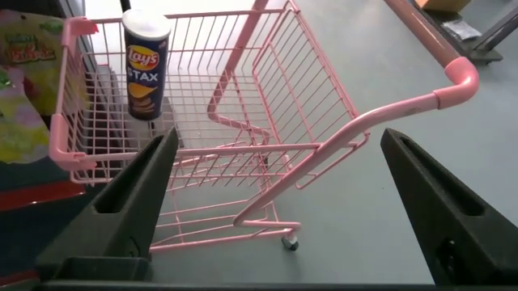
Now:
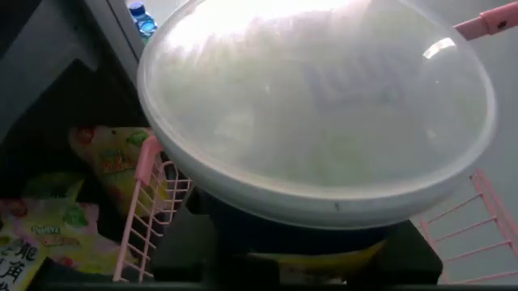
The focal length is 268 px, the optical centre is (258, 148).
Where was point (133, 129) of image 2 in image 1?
[46, 17]
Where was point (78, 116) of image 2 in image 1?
out of view
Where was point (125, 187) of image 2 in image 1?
[38, 79]
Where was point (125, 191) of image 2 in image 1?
[38, 83]
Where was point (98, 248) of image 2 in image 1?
[22, 120]
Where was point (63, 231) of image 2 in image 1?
out of view
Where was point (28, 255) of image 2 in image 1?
out of view
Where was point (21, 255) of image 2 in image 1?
out of view
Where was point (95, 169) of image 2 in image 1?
[0, 57]
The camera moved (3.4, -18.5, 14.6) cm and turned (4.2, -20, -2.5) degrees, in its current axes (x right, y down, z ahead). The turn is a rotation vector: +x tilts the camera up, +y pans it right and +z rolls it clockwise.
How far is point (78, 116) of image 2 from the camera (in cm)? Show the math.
Same point in image 1: out of view, so can't triangulate
Estimated depth: about 46.3 cm
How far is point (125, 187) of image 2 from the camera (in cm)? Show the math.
Same point in image 1: (38, 79)
Lens distortion: small
Without the rotation = (38, 79) rotated by (-4.2, 20, 2.5) degrees = (168, 104)
Shift in y = 104 - 187 = -83 px
Pixels from centre = 104 - 148 = -44 px
Depth = (focal length * move down - pixels from centre * move ahead) / shift = (268 * (-18.5) - (-44) * 14.6) / (-83) = (-4958 - (-642.4)) / (-83) = -4315.6 / (-83) = 52.0 cm
